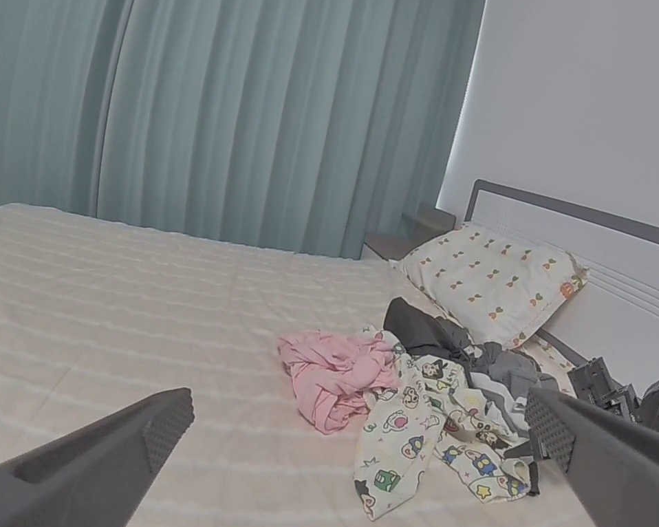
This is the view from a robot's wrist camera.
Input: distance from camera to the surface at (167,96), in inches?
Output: 53.3in.
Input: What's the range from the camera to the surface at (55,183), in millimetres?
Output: 1337mm.
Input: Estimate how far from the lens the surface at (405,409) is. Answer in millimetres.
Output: 606mm.
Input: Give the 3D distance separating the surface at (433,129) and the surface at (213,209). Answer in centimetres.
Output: 118.8cm.
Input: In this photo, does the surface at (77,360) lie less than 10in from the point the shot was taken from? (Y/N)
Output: N.
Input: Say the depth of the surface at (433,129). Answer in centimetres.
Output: 175.0cm.
